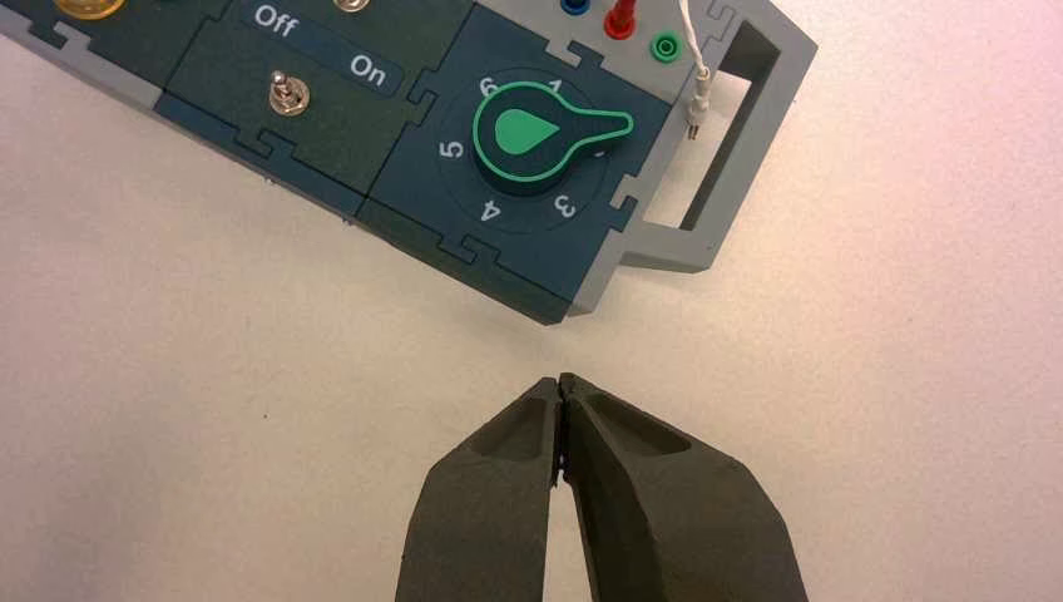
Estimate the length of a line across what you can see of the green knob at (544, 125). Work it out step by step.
Physical size ≈ 4.0 cm
Edges: (515, 81), (570, 165)
Size in pixels = sqrt((570 - 515)^2 + (165 - 81)^2) = 100 px
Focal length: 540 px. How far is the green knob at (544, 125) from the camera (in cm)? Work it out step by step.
Depth = focal length * physical size / size in pixels = 540 * 4.0 / 100 = 21.6 cm
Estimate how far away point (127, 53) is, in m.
0.23
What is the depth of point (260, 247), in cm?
31.2
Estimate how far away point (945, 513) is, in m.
0.32
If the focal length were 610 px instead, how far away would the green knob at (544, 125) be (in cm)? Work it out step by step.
Depth = focal length * physical size / size in pixels = 610 * 4.0 / 100 = 24.4 cm
